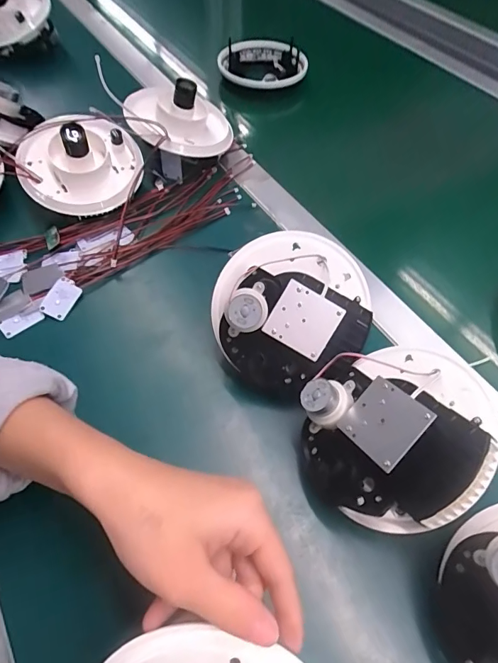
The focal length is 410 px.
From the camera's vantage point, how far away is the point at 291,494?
30.5 cm

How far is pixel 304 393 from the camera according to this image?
286 mm

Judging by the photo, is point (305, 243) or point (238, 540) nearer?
point (238, 540)

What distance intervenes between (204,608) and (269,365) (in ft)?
0.569

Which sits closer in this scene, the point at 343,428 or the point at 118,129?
the point at 343,428

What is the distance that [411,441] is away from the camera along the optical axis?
24.2cm

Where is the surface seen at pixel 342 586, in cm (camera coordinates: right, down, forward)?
(6.1, 16.6, 27.1)

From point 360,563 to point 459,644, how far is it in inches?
2.55

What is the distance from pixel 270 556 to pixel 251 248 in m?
0.222

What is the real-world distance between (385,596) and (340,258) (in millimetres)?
238

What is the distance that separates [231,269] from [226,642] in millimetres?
243

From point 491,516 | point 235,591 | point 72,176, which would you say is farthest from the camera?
point 72,176

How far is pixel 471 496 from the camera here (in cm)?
23.7

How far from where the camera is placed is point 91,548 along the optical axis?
30.0 cm

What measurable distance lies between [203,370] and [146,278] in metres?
0.121

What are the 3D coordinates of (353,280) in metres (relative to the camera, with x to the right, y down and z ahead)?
(0.084, -0.041, 0.333)

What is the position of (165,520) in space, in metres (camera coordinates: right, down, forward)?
(-0.037, 0.085, 0.185)

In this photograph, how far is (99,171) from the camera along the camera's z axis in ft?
1.468

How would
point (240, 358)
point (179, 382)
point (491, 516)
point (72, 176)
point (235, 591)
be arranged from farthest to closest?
point (72, 176) > point (179, 382) > point (240, 358) > point (491, 516) > point (235, 591)

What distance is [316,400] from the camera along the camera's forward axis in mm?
280

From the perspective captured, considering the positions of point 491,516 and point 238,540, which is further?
point 491,516

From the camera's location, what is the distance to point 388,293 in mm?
351

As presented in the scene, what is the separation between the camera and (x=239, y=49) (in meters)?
0.632
